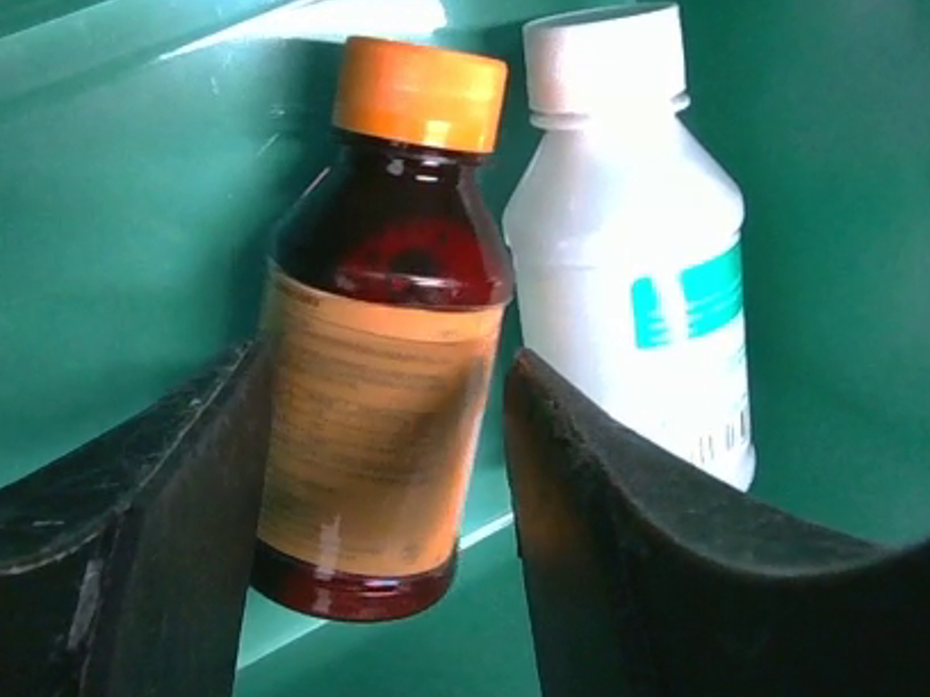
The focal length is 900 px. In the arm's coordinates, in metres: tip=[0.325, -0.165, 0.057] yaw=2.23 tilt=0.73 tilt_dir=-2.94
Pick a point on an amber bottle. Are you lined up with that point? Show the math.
Amber bottle: pixel (390, 292)
Where the gripper would land if it went straight down: (383, 365)
Gap right in the picture ≈ -0.002 m
Gap up in the picture ≈ 0.014 m
Picture right, in the arm's axes = (cos(yaw), sin(yaw)) = (cos(2.23), sin(2.23)) = (-0.612, 0.790)
Picture up, in the arm's axes = (-sin(yaw), cos(yaw)) = (-0.790, -0.612)
Move = gap right × picture right + gap up × picture up = -0.002 × (-0.612, 0.790) + 0.014 × (-0.790, -0.612) = (-0.010, -0.010) m
Target = tip + move = (0.325, -0.165) + (-0.010, -0.010) = (0.315, -0.175) m
Distance to move = √((-0.010)² + (-0.010)²) = 0.014 m
Lined up (within 0.02 m)? 0.014 < 0.02, so yes
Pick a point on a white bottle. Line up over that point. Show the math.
White bottle: pixel (639, 272)
Where the gripper would land if it went straight down: (383, 365)
Gap right in the picture ≈ 0.045 m
Gap up in the picture ≈ 0.013 m
Picture right, in the arm's axes = (cos(yaw), sin(yaw)) = (cos(2.23), sin(2.23)) = (-0.612, 0.790)
Picture up, in the arm's axes = (-sin(yaw), cos(yaw)) = (-0.790, -0.612)
Move = gap right × picture right + gap up × picture up = 0.045 × (-0.612, 0.790) + 0.013 × (-0.790, -0.612) = (-0.038, 0.028) m
Target = tip + move = (0.325, -0.165) + (-0.038, 0.028) = (0.287, -0.137) m
Distance to move = √((-0.038)² + 0.028²) = 0.047 m
Lined up before the move (within 0.02 m)? 0.047 ≥ 0.02, so no
